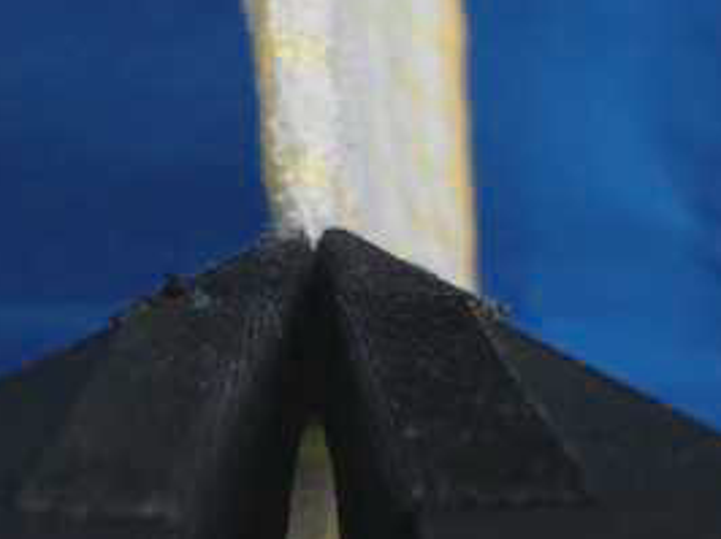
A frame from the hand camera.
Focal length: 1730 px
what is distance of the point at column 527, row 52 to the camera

Roughly 321 millimeters from the viewpoint.

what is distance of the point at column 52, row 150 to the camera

Roughly 312 millimeters from the viewpoint.

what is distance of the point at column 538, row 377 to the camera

Roughly 117 millimeters from the viewpoint.

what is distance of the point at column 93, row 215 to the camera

Roughly 310 millimeters from the viewpoint.

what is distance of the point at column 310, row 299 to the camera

Roughly 150 millimeters from the viewpoint.

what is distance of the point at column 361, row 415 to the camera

Roughly 124 millimeters from the viewpoint.

